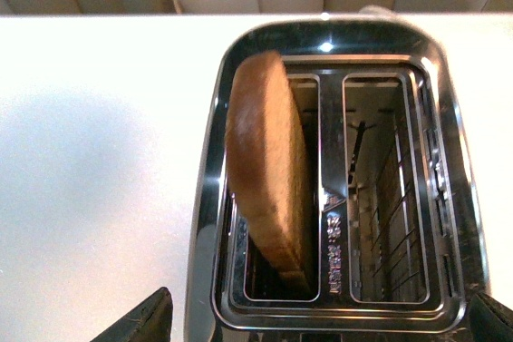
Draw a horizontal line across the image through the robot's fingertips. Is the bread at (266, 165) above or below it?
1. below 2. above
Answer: 2.
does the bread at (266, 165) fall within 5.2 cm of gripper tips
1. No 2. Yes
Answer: 1.
